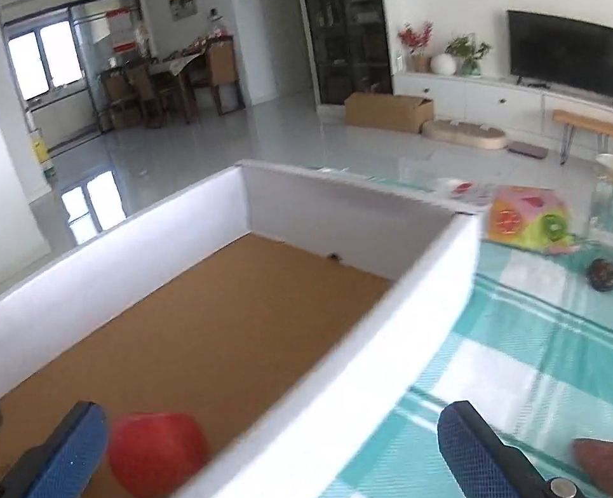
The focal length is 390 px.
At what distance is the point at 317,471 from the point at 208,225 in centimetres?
32.2

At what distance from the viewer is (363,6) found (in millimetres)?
2685

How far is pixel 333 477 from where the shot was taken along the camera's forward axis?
216 mm

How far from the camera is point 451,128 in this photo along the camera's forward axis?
2441 millimetres

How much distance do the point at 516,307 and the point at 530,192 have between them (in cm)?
18.9

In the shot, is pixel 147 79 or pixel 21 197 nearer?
pixel 21 197

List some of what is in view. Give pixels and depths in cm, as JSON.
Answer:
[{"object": "tablecloth", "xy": [551, 363], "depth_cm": 27.2}]

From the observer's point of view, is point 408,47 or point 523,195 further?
point 408,47

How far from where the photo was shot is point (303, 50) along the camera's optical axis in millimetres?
4128

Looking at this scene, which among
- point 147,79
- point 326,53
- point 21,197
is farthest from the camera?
point 147,79

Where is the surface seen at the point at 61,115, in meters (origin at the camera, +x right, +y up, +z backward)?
(-3.192, 1.894, -4.284)

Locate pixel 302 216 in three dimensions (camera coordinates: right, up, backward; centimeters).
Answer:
(-0.4, 3.6, -42.9)

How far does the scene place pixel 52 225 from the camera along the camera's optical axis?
2.14 m

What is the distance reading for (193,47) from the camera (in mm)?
3831

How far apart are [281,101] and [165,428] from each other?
428.8cm

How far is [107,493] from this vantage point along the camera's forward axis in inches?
7.84

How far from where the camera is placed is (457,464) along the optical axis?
87 millimetres

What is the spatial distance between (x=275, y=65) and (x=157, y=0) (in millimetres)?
1961
